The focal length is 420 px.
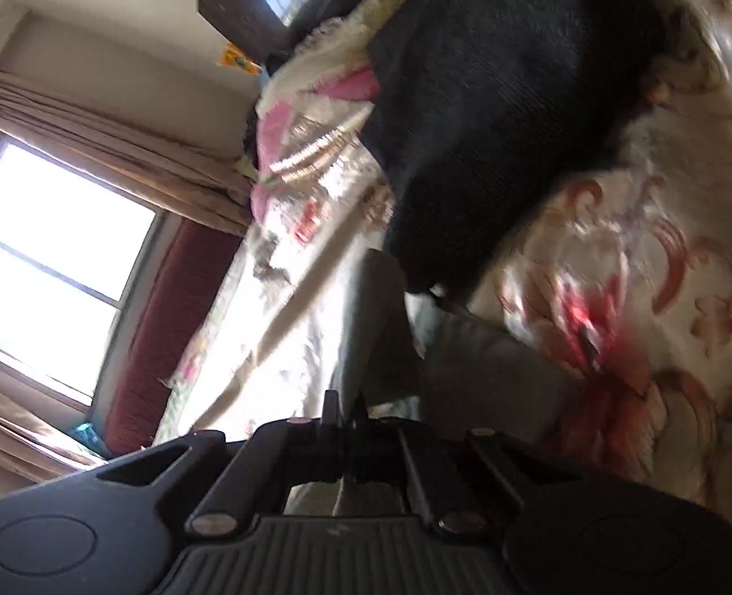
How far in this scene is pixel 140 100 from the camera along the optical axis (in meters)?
1.99

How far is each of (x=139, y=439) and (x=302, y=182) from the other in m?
2.19

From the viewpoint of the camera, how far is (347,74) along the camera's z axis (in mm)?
604

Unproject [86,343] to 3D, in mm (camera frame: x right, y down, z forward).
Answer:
(-1788, 291, 2247)

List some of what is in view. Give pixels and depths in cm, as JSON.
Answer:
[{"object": "pants", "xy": [377, 329], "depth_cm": 13.2}]

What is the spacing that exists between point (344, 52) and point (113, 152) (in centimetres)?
191.8

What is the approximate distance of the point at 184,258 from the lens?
2.17 meters

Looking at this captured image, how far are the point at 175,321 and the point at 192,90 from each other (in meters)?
1.37

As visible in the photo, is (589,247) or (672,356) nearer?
(672,356)

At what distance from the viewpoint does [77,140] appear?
1849 mm

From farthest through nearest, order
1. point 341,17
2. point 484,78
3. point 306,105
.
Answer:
point 341,17, point 306,105, point 484,78

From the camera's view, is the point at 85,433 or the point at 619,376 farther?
the point at 85,433

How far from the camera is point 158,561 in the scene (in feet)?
0.14

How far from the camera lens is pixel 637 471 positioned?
0.315ft

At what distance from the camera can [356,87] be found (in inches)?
22.37

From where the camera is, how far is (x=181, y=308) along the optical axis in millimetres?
2193

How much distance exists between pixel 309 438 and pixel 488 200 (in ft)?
0.49

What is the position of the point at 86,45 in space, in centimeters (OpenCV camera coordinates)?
(-170.2, -158.7, 181.6)
